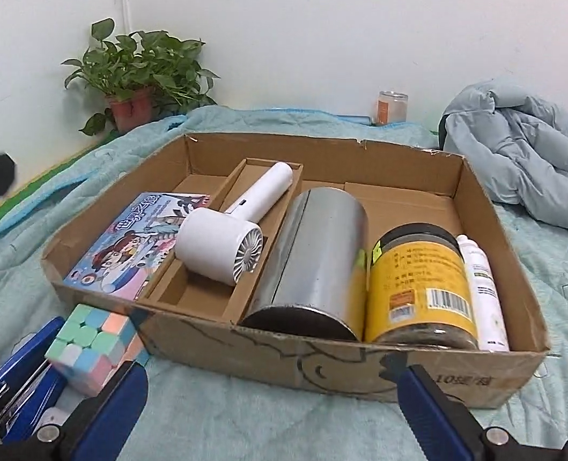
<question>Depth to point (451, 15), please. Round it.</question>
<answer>78 centimeters</answer>
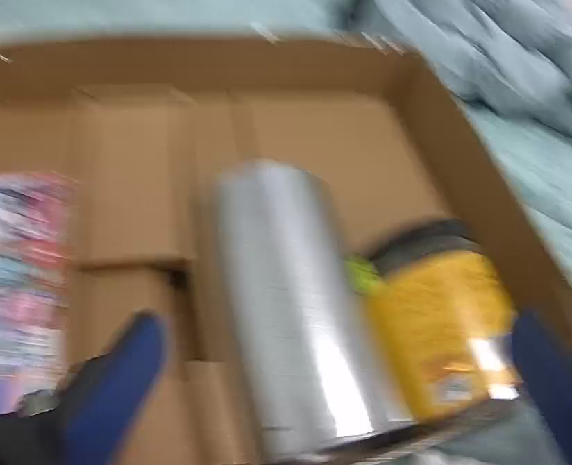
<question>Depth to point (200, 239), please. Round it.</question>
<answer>26 centimeters</answer>
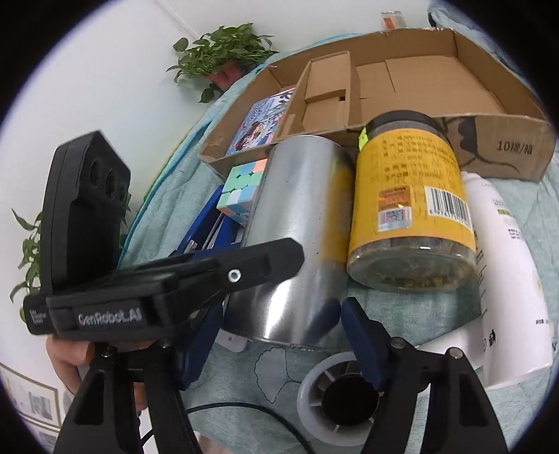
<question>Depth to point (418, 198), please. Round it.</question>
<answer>8 centimeters</answer>
